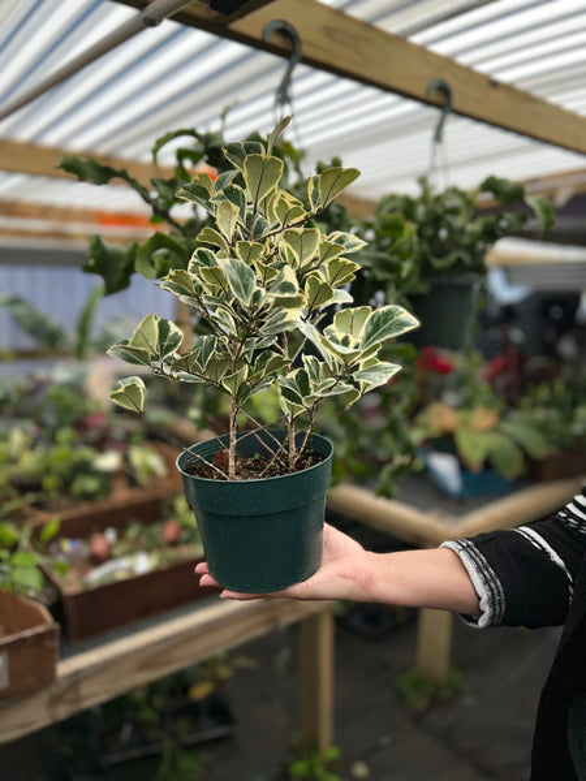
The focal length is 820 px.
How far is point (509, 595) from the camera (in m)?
0.903
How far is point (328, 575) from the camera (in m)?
0.862
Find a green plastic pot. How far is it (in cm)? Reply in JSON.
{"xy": [259, 517], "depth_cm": 77.1}
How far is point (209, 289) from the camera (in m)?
0.734
